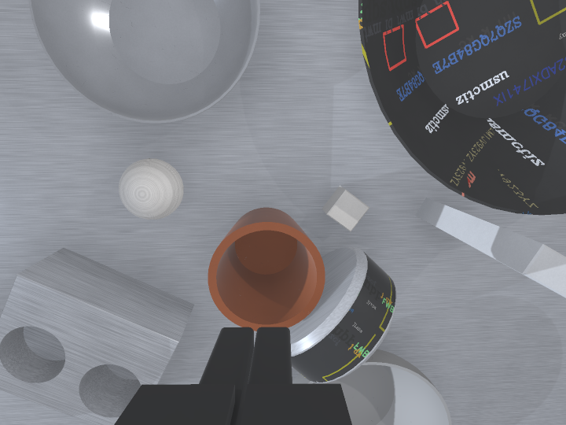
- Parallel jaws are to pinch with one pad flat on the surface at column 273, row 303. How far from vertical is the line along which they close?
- Around 85°.
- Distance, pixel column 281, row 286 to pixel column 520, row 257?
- Around 5 inches.
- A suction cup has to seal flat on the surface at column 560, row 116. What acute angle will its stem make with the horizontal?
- Around 41°.
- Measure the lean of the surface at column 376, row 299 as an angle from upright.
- Around 45°.
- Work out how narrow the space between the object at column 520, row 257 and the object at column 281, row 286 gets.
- Around 3 inches.
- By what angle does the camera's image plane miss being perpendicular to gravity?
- Around 13°.
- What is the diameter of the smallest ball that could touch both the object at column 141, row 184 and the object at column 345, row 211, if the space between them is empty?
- Around 4 inches.
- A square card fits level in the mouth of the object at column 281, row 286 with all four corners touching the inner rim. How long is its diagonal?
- Around 2 inches.
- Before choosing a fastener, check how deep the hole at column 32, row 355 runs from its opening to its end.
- Around 1 inch.
